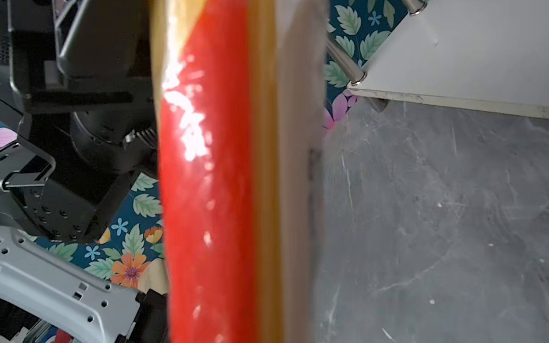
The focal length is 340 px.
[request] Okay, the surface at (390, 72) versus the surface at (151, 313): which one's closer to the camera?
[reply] surface at (151, 313)
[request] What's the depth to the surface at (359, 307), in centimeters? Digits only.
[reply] 41.5
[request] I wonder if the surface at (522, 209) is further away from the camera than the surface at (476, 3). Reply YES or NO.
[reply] NO
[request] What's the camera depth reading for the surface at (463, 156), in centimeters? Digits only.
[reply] 44.2
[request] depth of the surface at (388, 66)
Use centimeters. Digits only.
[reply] 55.6
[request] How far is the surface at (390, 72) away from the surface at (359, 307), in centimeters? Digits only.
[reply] 31.6
